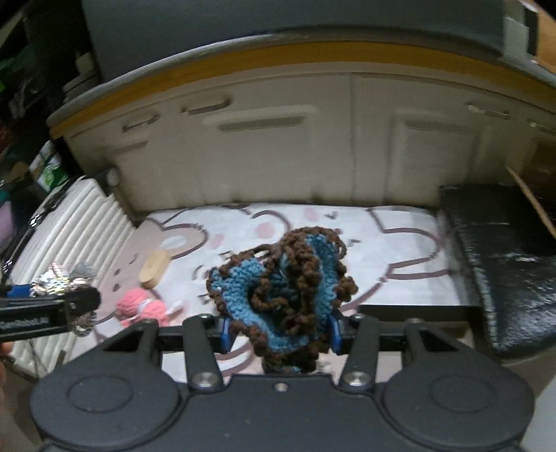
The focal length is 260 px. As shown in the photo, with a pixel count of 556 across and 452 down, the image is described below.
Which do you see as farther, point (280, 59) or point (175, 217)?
point (175, 217)

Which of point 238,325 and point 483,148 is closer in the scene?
point 238,325

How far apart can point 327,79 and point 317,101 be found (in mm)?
46

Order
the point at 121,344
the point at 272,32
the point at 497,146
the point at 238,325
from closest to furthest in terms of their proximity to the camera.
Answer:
the point at 121,344, the point at 238,325, the point at 272,32, the point at 497,146

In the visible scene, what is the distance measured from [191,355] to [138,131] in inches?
22.65

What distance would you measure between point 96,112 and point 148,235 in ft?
1.09

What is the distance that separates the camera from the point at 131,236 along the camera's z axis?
0.61 m

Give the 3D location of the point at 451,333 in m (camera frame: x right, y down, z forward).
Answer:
(0.264, 0.144, 0.329)

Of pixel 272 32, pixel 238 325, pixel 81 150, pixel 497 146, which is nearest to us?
pixel 238 325

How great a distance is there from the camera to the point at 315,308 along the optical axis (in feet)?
0.34

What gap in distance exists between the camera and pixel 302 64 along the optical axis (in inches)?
13.19

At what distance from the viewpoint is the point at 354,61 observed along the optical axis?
31.1cm

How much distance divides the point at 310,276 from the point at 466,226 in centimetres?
41.9

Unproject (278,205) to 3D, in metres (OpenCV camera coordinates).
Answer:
(-0.012, -0.082, 0.579)

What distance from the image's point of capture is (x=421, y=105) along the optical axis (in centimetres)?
36.1

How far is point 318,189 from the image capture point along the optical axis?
21.53 inches

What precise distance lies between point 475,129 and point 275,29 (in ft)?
1.32

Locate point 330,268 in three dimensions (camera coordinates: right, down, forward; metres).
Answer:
(0.021, 0.011, 0.114)

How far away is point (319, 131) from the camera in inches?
17.49

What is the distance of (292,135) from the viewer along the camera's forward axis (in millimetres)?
458

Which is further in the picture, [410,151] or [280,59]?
[410,151]

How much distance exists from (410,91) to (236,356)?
1.691ft

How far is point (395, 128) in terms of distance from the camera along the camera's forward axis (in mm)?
410
